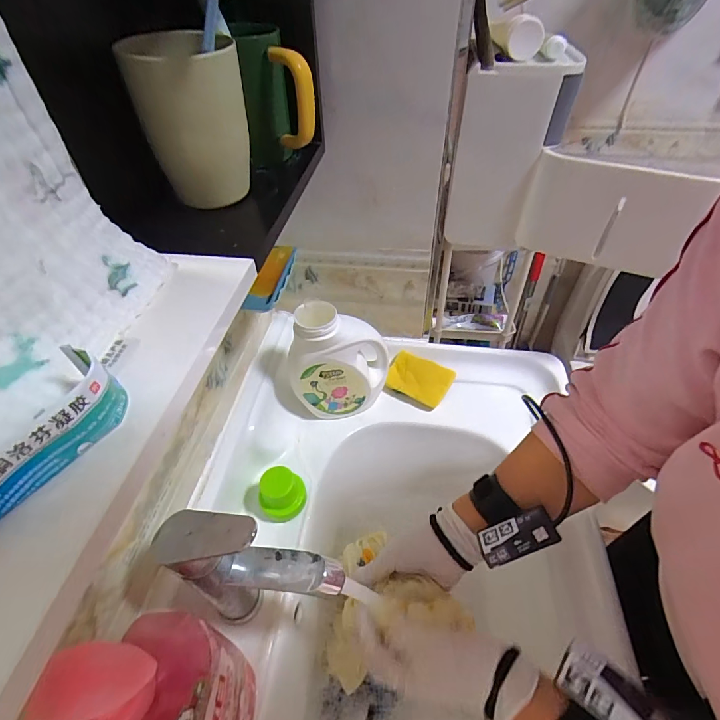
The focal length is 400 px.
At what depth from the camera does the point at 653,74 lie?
87.7 cm

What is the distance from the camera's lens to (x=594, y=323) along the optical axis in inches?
42.10

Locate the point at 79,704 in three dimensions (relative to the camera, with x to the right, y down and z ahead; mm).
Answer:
(-131, 161, 188)

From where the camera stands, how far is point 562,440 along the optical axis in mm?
393

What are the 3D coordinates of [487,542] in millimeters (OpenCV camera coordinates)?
(119, 171, 377)

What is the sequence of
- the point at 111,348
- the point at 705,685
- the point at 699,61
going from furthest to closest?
the point at 699,61 > the point at 705,685 > the point at 111,348

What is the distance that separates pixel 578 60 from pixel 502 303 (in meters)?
0.755

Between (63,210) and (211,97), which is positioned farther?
(211,97)

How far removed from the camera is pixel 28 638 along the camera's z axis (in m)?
0.140

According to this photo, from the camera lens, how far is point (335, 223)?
0.576 meters

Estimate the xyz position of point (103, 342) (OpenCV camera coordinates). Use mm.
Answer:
(-138, -9, 217)

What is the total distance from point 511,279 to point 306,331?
3.267ft

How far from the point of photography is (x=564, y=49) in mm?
433

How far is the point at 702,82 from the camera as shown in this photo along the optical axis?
872 millimetres

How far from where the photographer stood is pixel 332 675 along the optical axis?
1.581 feet

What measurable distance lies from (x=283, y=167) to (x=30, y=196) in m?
0.243

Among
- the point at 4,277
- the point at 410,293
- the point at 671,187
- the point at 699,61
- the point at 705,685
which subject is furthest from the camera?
the point at 699,61

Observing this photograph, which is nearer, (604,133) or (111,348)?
(111,348)

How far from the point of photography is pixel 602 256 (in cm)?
50.2

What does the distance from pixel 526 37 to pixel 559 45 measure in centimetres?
4.6

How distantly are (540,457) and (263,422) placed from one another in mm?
355

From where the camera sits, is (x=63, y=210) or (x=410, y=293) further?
(x=410, y=293)

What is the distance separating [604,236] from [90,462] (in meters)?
0.552
